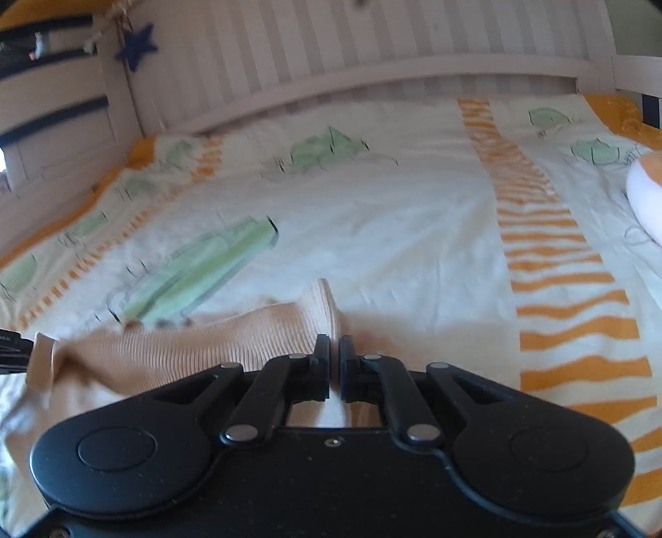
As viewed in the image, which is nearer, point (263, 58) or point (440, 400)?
point (440, 400)

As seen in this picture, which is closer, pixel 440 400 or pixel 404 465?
pixel 404 465

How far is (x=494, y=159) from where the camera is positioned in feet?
1.60

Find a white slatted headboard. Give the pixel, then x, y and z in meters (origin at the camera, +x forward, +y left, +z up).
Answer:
(372, 74), at (0.823, -0.119, 0.612)

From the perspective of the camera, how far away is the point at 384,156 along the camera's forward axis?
0.60 m

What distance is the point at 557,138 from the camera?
1.688 feet

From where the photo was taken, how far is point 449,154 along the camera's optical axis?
547 millimetres

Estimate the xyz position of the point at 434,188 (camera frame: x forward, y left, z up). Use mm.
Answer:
(406, -139, 114)

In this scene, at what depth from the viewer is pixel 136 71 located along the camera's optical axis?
3.171 feet

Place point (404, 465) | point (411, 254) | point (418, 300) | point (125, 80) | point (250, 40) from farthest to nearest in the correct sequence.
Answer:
point (125, 80) > point (250, 40) > point (411, 254) > point (418, 300) > point (404, 465)

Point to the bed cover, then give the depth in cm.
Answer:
(393,215), 35.8 cm

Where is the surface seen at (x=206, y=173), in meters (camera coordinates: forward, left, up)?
(0.903, 0.413, 0.313)

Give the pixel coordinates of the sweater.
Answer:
(206,347)

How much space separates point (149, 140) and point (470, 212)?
4.120 feet

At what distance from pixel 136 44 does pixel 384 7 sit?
40.89 inches

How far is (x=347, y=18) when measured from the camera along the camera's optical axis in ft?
2.50

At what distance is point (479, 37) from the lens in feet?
2.26

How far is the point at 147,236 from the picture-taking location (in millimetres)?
578

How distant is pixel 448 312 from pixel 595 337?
0.11m

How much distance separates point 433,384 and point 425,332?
0.12m
